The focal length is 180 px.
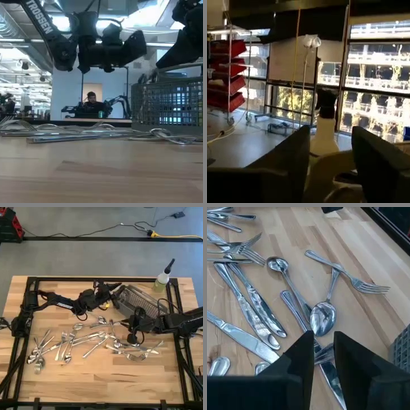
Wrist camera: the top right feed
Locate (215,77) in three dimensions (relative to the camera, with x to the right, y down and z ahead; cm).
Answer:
(-157.8, -40.6, 313.3)

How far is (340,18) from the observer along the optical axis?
9.700 feet

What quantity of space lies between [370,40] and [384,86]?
2.555 ft

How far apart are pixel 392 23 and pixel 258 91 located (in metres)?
2.65

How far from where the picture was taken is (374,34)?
2.92 m

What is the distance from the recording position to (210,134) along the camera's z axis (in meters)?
2.63

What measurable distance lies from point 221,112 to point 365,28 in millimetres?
3046

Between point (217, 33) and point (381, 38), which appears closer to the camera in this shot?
point (381, 38)

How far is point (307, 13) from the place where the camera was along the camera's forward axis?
10.347 ft

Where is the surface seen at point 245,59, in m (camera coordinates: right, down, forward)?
(-1.233, -0.815, 3.631)

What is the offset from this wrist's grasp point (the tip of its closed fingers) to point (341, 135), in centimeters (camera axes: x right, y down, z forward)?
(57.0, 58.3, 309.8)

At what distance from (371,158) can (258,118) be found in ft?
11.98

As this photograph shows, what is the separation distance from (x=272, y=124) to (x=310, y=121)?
692mm

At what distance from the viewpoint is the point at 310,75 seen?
308.3cm

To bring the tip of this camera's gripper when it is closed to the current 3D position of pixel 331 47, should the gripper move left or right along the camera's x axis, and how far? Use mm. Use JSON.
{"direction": "right", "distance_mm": 374}

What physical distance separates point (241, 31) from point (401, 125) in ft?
10.82

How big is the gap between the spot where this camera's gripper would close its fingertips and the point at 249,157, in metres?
2.25

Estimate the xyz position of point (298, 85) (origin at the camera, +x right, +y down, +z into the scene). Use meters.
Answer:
(-0.171, -0.282, 3.223)

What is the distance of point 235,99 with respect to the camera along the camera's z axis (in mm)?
3286

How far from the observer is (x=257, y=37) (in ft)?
11.58

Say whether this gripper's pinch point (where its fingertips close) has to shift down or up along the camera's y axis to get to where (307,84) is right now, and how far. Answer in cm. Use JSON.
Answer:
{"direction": "up", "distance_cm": 31.4}

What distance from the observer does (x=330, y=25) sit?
9.890 feet

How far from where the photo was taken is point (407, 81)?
274.7 cm
